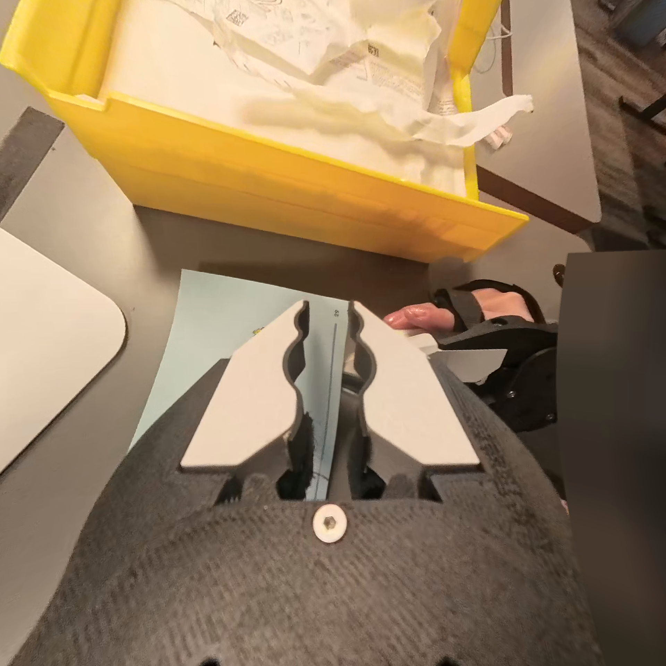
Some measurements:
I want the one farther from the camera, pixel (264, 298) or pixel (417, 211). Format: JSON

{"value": "pixel (264, 298)"}

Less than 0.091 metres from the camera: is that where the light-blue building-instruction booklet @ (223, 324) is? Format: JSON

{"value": false}

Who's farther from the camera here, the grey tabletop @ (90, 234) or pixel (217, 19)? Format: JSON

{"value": "grey tabletop @ (90, 234)"}

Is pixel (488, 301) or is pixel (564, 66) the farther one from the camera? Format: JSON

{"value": "pixel (564, 66)"}

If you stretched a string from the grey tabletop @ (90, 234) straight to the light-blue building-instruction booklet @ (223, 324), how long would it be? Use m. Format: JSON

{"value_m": 0.108}

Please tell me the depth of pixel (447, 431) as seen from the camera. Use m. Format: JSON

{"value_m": 0.071}

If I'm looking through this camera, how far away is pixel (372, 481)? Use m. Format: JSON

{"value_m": 0.209}

